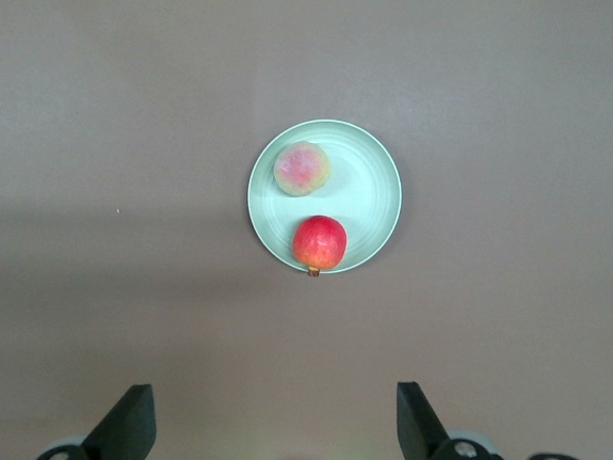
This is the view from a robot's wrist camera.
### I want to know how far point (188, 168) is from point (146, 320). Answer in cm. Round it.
26 centimeters

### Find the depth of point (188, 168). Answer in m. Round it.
0.62 meters

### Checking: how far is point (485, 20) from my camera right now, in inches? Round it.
23 inches

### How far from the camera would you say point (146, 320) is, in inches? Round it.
26 inches

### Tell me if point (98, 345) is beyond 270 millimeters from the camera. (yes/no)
yes

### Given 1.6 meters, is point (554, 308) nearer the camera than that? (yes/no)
yes

